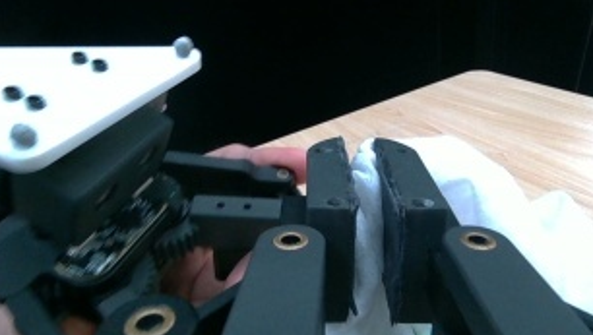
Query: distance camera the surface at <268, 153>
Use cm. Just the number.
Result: 18.5
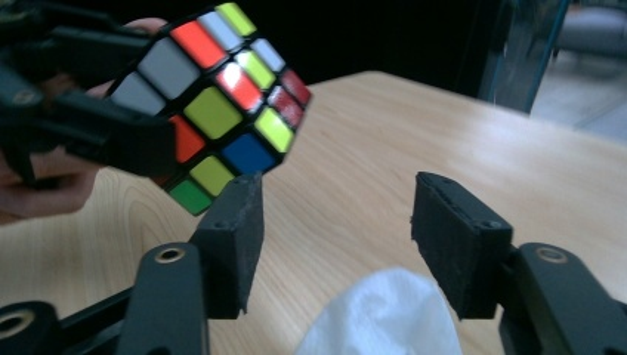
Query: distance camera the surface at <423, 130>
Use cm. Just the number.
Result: 40.1
